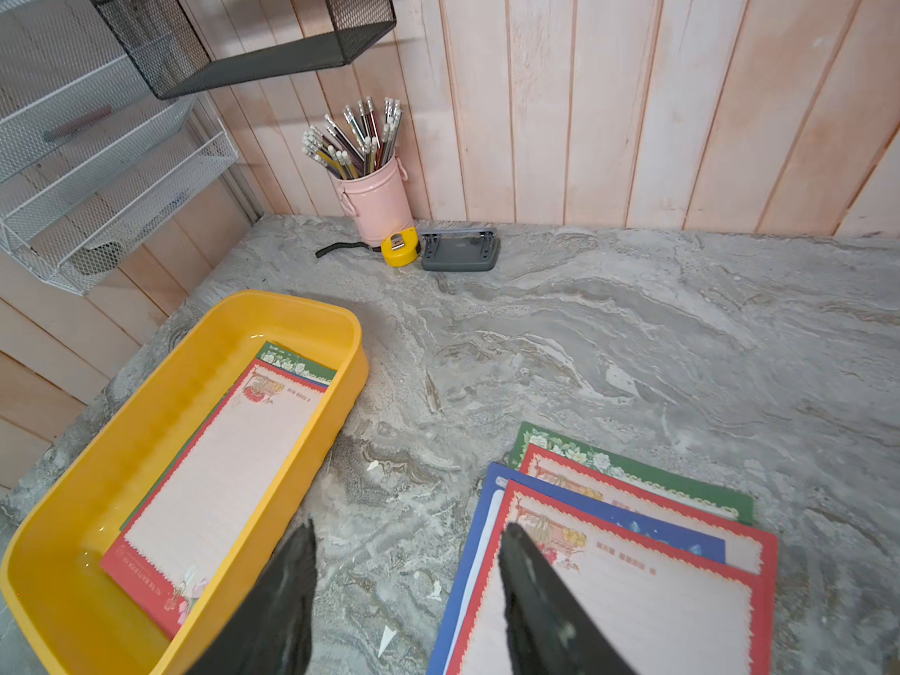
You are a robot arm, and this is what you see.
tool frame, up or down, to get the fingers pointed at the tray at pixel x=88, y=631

Down

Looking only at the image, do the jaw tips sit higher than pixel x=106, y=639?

Yes

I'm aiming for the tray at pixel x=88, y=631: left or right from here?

Left

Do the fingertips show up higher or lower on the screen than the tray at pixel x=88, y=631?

Higher

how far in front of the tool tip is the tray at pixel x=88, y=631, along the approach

114 mm

